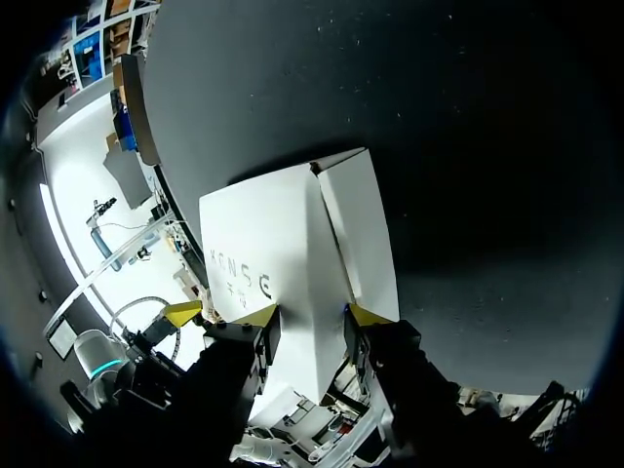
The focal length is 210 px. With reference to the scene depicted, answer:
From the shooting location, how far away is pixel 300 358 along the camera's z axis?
113 millimetres

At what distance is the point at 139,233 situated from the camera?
922 mm

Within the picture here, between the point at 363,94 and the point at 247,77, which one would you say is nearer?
the point at 363,94

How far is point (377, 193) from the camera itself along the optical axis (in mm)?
106

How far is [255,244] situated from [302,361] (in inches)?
3.19

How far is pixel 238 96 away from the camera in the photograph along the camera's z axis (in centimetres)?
13.5

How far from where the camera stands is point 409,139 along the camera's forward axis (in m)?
0.080

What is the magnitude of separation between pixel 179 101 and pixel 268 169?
232 mm

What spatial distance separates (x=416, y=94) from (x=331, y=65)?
46 millimetres

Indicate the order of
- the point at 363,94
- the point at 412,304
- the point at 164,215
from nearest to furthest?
the point at 363,94 → the point at 412,304 → the point at 164,215

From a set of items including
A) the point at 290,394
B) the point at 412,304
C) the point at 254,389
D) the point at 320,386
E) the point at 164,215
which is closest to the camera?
the point at 254,389

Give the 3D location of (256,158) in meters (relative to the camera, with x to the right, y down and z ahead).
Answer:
(-0.050, -0.066, 0.165)

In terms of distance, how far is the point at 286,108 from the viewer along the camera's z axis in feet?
0.377

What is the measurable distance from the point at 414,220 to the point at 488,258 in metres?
0.048

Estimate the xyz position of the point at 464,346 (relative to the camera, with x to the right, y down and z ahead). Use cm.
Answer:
(12.2, 9.1, 11.4)

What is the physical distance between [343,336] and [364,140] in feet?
0.370

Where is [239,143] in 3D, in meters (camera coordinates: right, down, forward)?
(-0.070, -0.085, 0.170)

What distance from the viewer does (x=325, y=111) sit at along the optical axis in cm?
10.0

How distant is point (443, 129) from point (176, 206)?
138.6 cm

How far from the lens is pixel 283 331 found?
12.0cm

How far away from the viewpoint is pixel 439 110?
0.063 meters

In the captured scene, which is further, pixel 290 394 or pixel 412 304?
pixel 290 394
